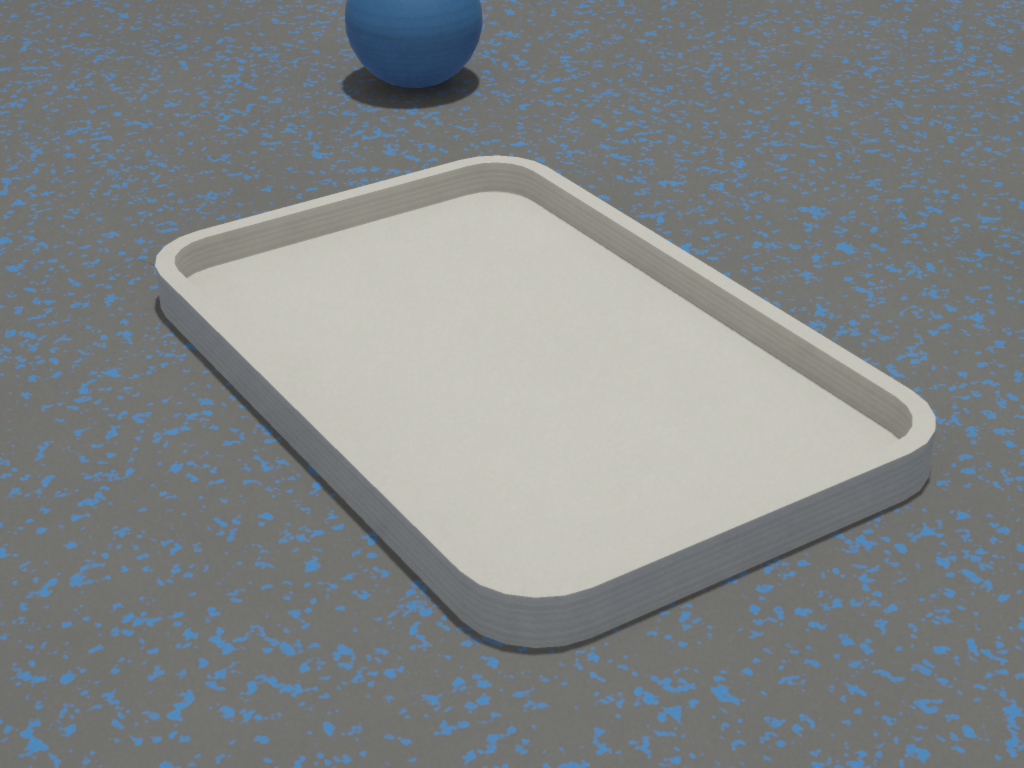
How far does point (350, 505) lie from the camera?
342 mm

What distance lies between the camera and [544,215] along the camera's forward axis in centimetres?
44.9

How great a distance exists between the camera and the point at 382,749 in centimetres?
28.3

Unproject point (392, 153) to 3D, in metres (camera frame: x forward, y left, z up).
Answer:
(0.492, 0.035, 0.067)

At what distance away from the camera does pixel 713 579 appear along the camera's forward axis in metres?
0.319

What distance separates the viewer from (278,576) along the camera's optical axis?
0.323m

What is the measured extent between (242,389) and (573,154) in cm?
15.2

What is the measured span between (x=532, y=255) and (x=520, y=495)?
0.105 m

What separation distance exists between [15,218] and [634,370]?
7.25 inches

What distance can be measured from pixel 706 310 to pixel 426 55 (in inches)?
6.08

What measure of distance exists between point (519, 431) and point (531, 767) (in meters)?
0.097

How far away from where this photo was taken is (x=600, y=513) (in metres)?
0.334

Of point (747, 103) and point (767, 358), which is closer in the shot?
point (767, 358)

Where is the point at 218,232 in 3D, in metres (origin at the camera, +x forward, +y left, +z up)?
(0.424, 0.073, 0.038)

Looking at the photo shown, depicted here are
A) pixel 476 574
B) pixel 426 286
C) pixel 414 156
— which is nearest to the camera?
pixel 476 574

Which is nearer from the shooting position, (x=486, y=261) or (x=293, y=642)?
(x=293, y=642)

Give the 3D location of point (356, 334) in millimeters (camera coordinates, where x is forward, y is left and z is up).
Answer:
(396, 36, 12)

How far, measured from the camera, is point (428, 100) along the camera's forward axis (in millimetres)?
527

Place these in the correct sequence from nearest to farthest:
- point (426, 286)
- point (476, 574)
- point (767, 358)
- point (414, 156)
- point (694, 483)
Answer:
point (476, 574), point (694, 483), point (767, 358), point (426, 286), point (414, 156)

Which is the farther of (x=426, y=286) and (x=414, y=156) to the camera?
(x=414, y=156)

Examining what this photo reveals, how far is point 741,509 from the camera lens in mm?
320

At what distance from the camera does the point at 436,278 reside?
16.51 inches

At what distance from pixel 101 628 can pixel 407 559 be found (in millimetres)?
58
